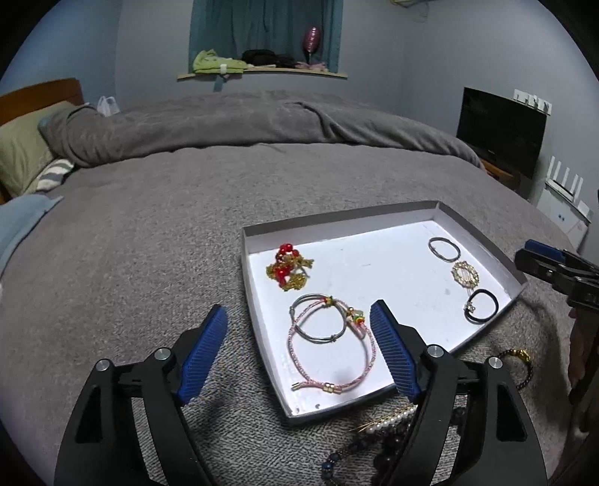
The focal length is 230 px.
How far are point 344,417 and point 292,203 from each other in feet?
0.956

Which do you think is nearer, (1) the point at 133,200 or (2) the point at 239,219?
(2) the point at 239,219

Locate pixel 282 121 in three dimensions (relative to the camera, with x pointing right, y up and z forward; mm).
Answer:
(-50, 381, 625)

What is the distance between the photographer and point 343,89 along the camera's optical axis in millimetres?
1911

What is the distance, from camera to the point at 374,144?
67.7 centimetres

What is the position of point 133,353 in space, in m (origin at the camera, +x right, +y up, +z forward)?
(-0.141, -0.091, 0.144)

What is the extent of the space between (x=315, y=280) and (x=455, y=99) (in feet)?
6.956

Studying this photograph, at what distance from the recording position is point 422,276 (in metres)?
0.230

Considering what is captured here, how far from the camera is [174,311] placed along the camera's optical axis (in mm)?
184

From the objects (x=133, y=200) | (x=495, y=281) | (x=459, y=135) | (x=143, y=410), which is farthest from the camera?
(x=459, y=135)

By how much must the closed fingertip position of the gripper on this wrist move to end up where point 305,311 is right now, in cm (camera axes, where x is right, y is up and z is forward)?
(0.5, -2.2, 6.6)

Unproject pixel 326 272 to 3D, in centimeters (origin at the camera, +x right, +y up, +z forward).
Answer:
(2.8, -2.6, 23.5)

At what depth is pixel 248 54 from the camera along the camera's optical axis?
1611 mm

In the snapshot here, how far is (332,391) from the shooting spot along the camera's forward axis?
138mm

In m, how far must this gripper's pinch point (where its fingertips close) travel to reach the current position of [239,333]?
0.076

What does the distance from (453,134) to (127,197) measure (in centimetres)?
214.1

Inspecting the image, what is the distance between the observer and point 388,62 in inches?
69.05

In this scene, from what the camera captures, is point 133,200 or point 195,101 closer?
point 133,200

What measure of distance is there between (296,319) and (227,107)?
2.699 feet

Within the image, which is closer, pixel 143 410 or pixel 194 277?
pixel 143 410

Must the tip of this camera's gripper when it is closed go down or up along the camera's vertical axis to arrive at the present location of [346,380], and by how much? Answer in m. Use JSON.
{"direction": "down", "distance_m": 0.062}

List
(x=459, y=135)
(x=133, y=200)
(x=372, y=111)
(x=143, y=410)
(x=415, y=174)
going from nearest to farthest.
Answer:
(x=143, y=410), (x=133, y=200), (x=415, y=174), (x=372, y=111), (x=459, y=135)

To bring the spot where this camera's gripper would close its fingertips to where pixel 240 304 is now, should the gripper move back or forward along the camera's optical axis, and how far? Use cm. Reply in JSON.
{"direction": "forward", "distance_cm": 6.9}

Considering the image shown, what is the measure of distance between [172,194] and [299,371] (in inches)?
14.38

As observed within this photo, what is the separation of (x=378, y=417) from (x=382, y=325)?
0.086 m

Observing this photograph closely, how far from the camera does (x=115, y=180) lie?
43.3 cm

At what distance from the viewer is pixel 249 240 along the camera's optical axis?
0.809 ft
